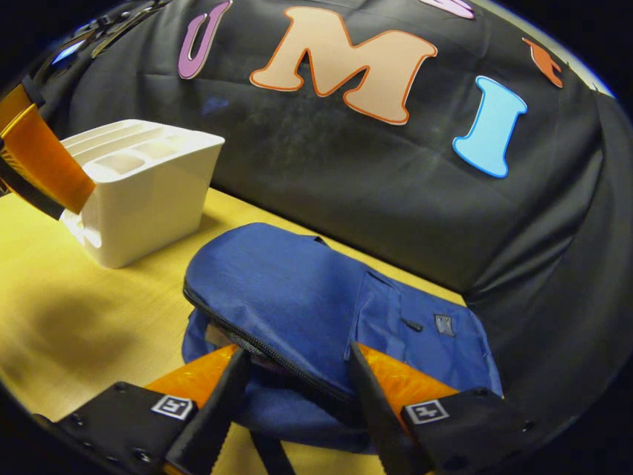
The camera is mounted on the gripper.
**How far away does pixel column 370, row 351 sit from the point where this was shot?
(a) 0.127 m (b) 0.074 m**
(a)

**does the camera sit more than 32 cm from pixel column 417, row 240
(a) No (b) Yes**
(b)

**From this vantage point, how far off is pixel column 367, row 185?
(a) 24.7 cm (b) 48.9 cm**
(b)

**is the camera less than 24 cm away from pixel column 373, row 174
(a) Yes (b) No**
(b)

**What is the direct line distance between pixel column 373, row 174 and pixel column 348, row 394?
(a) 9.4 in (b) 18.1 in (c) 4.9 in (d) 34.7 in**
(b)

